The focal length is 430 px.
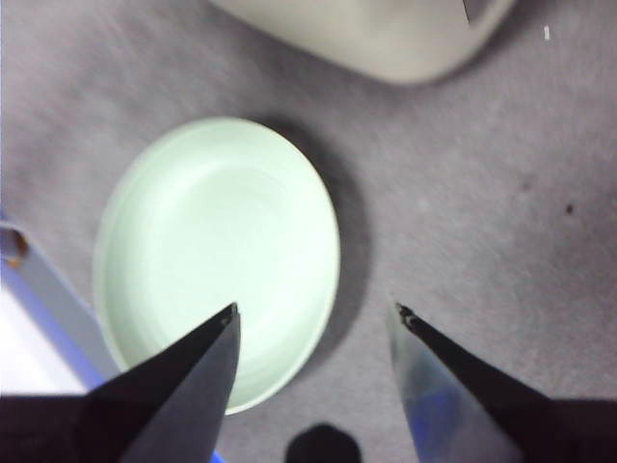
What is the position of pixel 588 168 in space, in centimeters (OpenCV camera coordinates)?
(14.2, -3.2, 22.9)

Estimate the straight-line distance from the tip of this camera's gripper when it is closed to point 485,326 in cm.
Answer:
15.3

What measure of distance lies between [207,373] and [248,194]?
0.728 ft

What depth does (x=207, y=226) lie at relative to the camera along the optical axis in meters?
0.329

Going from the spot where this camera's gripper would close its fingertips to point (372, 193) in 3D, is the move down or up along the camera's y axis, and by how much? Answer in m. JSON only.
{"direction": "up", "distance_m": 0.053}

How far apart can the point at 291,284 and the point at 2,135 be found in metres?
0.398

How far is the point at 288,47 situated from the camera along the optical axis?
321mm

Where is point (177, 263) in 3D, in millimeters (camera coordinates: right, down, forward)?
(-107, 26, 338)

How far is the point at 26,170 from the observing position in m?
0.447

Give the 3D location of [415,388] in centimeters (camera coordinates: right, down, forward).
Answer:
(2.5, 4.0, 11.2)

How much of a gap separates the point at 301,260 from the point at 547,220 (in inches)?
5.78

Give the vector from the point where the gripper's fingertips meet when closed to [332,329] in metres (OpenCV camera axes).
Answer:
(0.009, 0.035, 0.159)

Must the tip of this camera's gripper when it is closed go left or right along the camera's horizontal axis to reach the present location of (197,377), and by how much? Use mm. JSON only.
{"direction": "left", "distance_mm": 27}

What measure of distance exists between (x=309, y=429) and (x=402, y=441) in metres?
0.061

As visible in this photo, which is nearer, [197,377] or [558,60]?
[197,377]

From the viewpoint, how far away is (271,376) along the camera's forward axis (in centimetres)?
26.9

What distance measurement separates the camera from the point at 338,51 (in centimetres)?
26.4

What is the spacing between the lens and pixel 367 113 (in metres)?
0.287

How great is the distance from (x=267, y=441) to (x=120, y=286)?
0.160m

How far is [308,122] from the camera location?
1.004 ft

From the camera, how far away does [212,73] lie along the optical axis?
35.1 centimetres

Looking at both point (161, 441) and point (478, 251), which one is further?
point (478, 251)

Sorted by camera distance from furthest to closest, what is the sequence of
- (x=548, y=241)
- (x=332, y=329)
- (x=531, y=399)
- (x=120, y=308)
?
(x=120, y=308)
(x=332, y=329)
(x=548, y=241)
(x=531, y=399)

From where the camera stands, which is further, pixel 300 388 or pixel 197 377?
pixel 300 388

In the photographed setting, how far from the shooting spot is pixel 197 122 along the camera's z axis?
0.352 m

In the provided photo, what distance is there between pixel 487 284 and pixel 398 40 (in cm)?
14.2

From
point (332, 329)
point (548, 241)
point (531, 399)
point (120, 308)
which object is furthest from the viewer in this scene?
point (120, 308)
